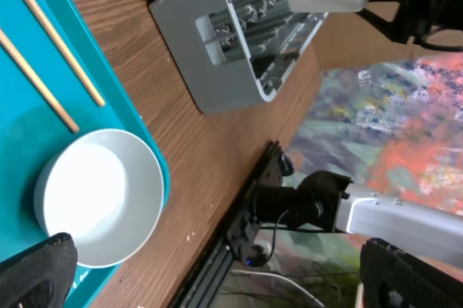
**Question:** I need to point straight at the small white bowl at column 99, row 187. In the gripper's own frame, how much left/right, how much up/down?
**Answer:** left by 12.0 centimeters and down by 9.8 centimeters

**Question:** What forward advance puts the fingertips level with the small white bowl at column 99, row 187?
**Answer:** about 17.8 centimeters

